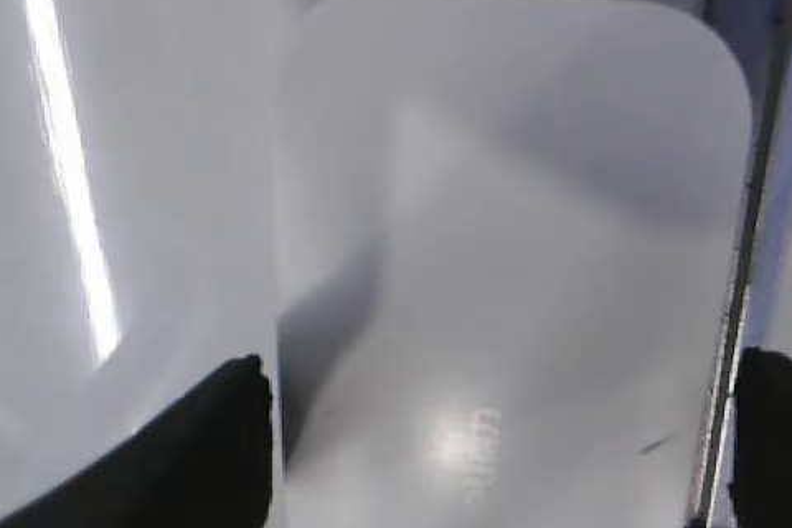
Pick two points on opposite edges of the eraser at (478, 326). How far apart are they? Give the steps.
True size: about 5.8 cm
Opposite edges: (283, 319), (716, 335)
Size in the image = sqrt((716 - 283)^2 + (335 - 319)^2) = 433 px
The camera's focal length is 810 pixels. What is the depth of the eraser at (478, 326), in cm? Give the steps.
Depth = focal length * true size / size in the image = 810 * 5.8 / 433 = 10.8 cm
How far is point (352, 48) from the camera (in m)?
0.099
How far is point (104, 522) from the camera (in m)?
0.077
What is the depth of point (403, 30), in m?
0.097
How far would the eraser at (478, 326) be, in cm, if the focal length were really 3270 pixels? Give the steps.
Depth = focal length * true size / size in the image = 3270 * 5.8 / 433 = 43.8 cm
